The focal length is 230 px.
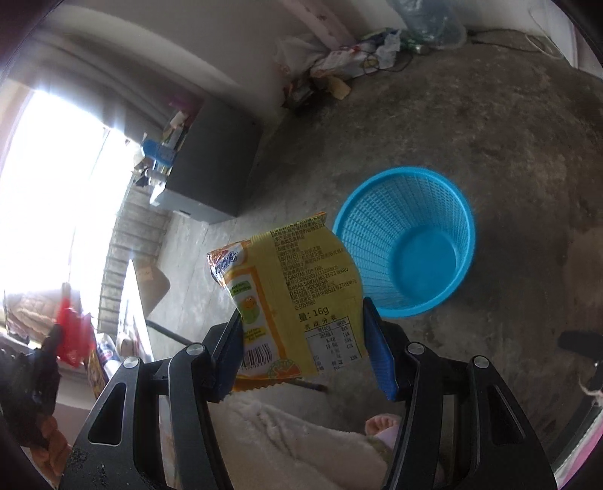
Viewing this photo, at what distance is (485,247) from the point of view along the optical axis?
0.412 meters

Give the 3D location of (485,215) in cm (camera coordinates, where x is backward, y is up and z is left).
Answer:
(-42.4, 7.8, -41.4)

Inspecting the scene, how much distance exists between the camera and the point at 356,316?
105 millimetres

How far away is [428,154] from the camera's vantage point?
554 mm

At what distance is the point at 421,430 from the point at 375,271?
46.2 centimetres

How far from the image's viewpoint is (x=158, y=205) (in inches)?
41.85

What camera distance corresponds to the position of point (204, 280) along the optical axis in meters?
1.185

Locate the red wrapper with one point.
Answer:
(72, 332)

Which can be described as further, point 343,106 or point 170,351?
point 170,351

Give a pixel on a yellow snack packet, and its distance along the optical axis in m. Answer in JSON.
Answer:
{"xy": [298, 294], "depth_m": 0.107}

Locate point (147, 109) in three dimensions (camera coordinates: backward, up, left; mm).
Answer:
(-911, 800, 927)

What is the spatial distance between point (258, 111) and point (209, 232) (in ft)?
2.461

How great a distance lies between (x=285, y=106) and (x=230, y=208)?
573mm

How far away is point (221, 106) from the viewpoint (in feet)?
3.257

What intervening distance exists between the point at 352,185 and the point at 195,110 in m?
0.920

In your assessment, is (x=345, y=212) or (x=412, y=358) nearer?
(x=412, y=358)

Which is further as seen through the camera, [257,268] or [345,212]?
[345,212]

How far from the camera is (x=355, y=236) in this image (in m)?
0.452

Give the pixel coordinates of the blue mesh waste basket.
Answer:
(411, 245)

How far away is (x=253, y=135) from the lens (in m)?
1.162
